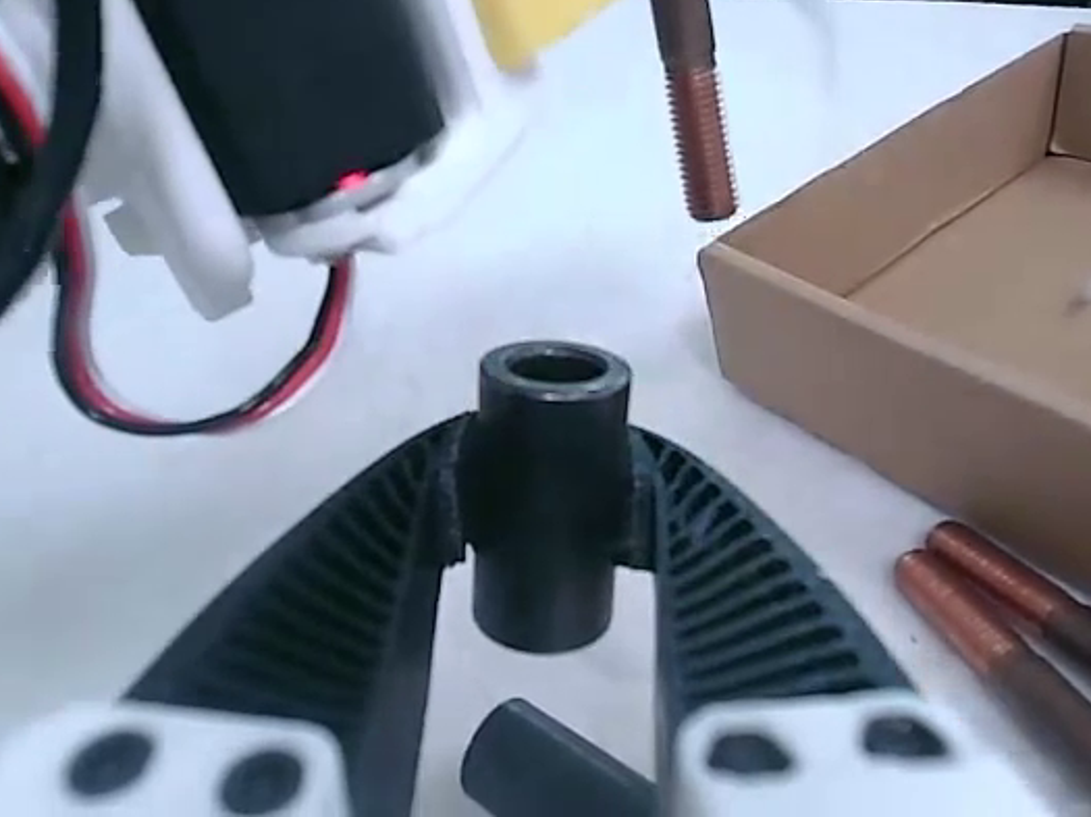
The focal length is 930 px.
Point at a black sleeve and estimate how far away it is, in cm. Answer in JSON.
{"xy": [549, 495], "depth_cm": 11.4}
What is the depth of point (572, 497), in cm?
11.5
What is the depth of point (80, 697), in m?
0.212
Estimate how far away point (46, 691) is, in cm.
21.5
